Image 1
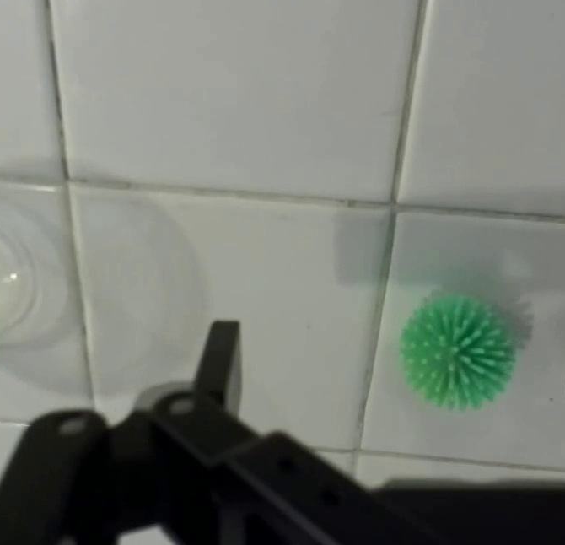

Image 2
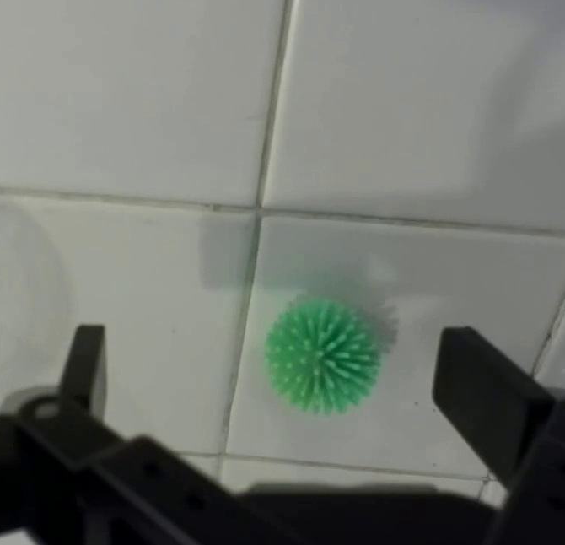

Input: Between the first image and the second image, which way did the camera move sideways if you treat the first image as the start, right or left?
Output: right
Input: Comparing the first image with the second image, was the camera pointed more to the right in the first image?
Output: no
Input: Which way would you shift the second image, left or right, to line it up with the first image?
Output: right
